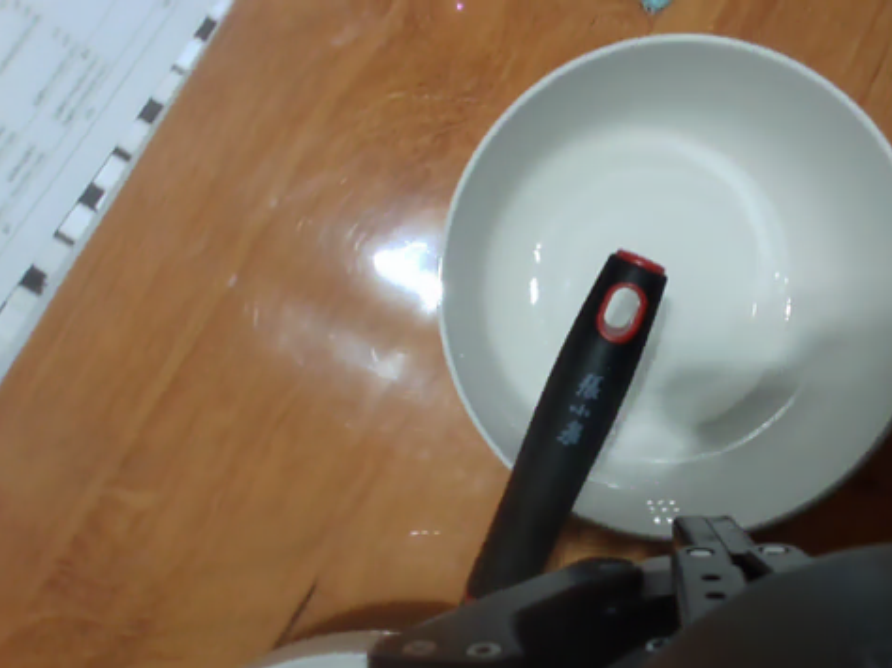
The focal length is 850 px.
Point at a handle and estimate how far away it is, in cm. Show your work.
Pixel: (591, 375)
Opposite edges: (531, 417), (601, 446)
Span in pixels = sqrt((601 - 531)**2 + (446 - 417)**2) = 76 px
True span ~ 2.5 cm
Depth = focal length * true span / span in pixels = 850 * 2.5 / 76 = 28.0 cm
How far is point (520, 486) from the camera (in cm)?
28.3
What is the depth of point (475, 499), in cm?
39.2
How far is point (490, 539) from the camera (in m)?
0.289
